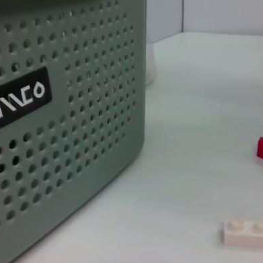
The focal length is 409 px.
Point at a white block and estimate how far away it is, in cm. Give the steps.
Position in the image: (249, 233)
Edge pixels: (249, 248), (250, 220)
Size in pixels = sqrt((250 - 249)**2 + (248 - 220)**2) = 28 px
Physical size ~ 1.8 cm
Depth = focal length * physical size / size in pixels = 409 * 1.8 / 28 = 26.3 cm
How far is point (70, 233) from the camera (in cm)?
28.2
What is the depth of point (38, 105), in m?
0.238
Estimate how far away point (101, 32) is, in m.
0.279
